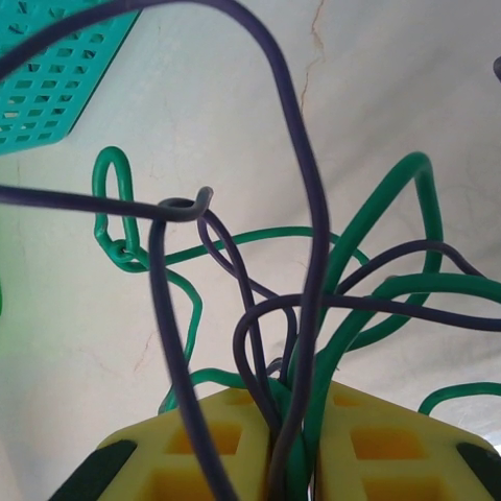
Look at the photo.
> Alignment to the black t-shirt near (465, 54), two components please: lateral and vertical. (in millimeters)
I can't find the black t-shirt in this picture.
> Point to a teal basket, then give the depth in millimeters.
(30, 84), 200mm
